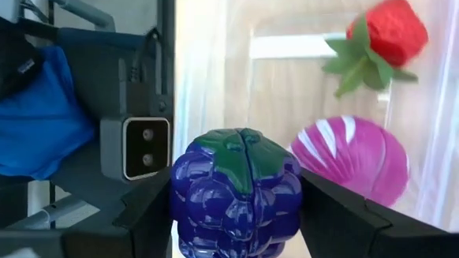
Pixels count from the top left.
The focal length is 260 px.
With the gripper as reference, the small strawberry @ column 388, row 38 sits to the right.
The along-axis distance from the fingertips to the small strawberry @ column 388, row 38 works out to 2.3 cm.
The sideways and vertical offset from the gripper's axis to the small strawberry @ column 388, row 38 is 6.9 cm to the right and 5.6 cm up.
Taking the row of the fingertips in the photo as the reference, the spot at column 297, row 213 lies below it.
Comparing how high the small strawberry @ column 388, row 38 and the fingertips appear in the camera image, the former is higher.
